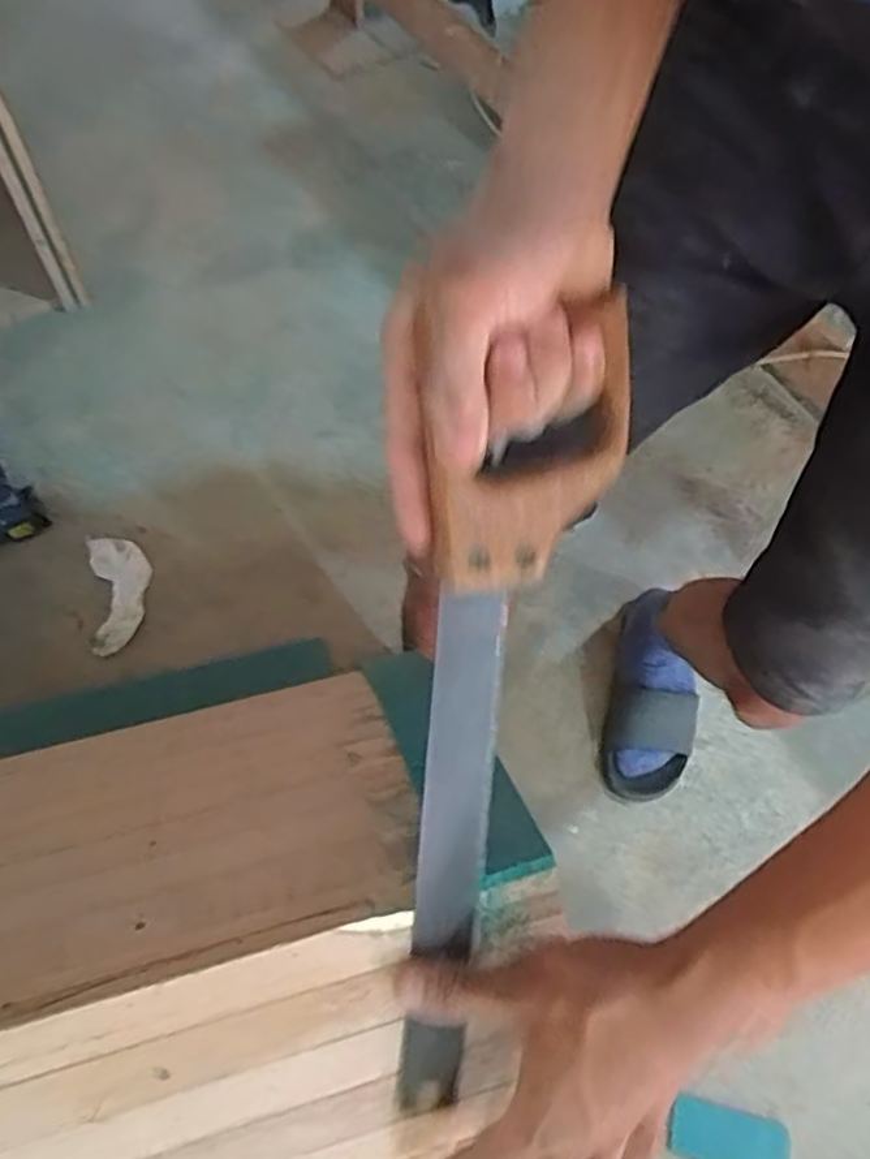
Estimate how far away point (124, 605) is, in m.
1.062
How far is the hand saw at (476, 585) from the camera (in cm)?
35.1
